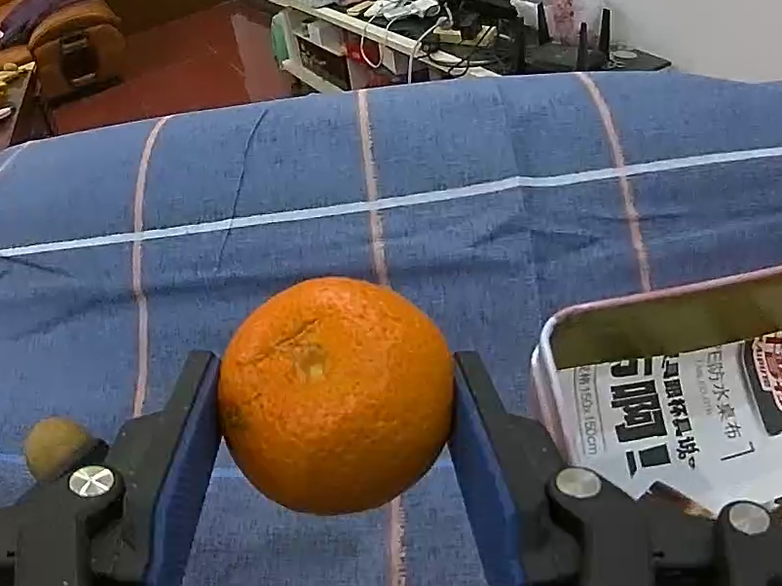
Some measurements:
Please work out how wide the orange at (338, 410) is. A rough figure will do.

My estimate is 43 mm.

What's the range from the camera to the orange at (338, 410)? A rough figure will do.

Around 95 mm.

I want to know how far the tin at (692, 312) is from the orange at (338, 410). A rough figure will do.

My estimate is 115 mm.

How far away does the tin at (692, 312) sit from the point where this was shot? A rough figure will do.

Close to 147 mm.

